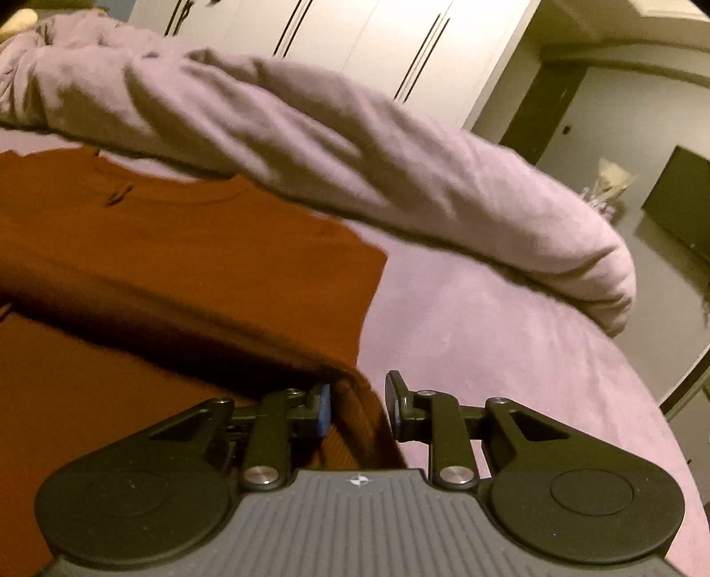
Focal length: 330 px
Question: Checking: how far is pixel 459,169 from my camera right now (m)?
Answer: 0.349 m

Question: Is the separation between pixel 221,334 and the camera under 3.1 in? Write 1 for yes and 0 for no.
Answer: 0

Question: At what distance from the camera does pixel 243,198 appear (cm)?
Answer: 28.1 cm

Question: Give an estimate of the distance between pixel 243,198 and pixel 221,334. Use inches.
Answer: 8.1 in

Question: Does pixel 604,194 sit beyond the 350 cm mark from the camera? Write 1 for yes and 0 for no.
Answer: 0

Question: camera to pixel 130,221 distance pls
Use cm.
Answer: 18.8 cm

